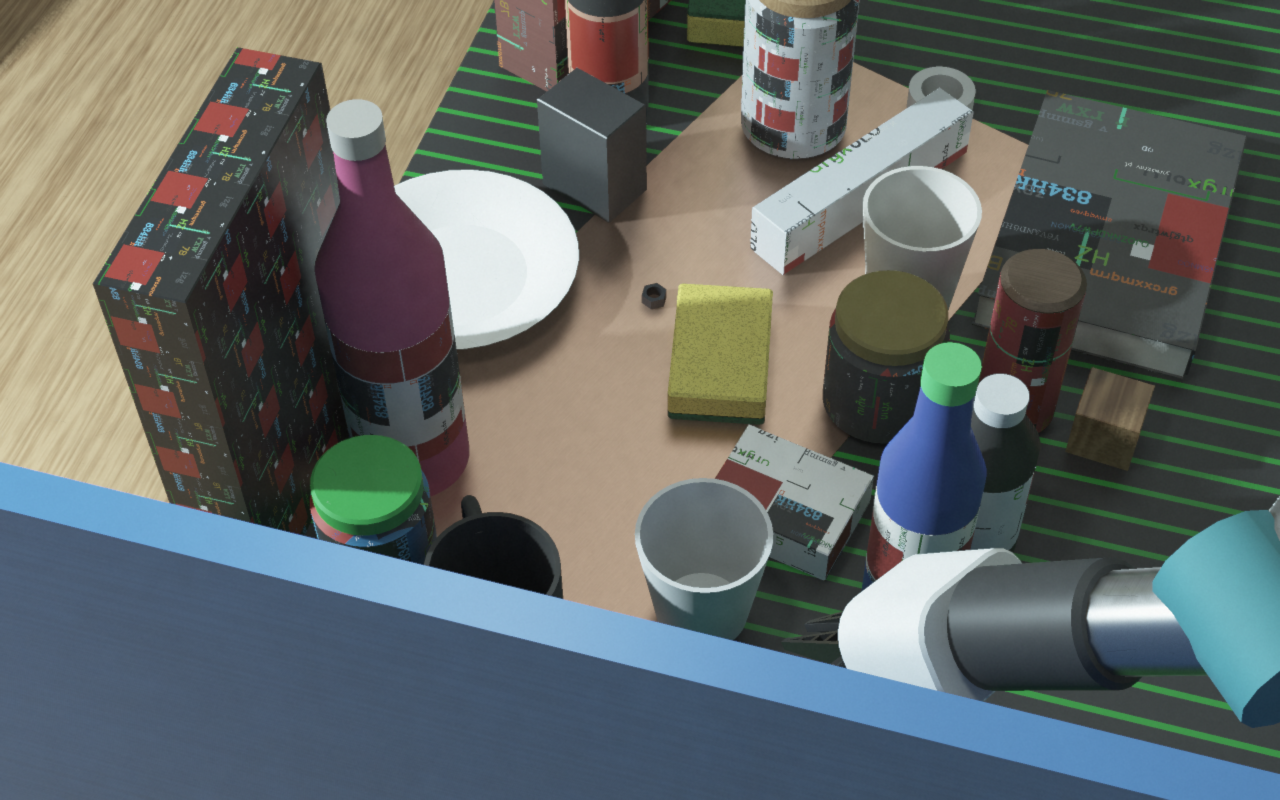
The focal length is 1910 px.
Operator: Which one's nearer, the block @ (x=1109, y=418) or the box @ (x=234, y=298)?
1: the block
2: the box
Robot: 2: the box
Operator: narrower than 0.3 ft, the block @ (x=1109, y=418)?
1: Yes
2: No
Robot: 1: Yes
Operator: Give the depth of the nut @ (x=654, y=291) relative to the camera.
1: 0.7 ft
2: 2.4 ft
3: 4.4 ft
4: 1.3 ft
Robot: 3: 4.4 ft
